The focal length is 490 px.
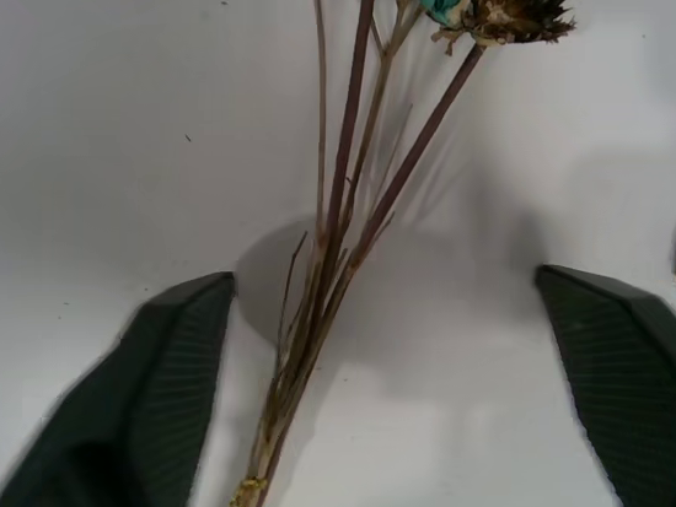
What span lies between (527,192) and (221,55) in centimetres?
7.1

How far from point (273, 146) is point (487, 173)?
0.150 feet

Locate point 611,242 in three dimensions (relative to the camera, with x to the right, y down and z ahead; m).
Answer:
(0.060, -0.002, 0.104)

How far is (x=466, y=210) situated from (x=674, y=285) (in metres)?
0.051

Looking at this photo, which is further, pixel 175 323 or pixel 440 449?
pixel 440 449

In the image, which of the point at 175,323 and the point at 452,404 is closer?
the point at 175,323

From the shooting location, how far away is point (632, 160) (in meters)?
0.102

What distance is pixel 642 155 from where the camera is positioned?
10.2 centimetres

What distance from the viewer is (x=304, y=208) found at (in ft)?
0.338

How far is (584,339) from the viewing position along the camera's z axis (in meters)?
0.085

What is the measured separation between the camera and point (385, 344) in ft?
0.353

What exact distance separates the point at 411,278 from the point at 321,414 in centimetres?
3.7

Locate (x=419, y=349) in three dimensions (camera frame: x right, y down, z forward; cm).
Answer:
(1.8, 2.1, 10.8)

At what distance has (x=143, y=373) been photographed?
0.064 m

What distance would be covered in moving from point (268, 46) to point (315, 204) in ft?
0.111

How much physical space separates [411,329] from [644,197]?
2.32 inches

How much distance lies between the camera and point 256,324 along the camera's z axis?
106mm

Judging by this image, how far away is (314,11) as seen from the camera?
0.317 feet

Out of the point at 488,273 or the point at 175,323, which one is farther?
the point at 488,273

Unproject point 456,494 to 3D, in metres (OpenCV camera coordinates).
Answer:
(0.028, 0.056, 0.112)

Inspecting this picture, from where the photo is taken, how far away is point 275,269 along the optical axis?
10.4 cm
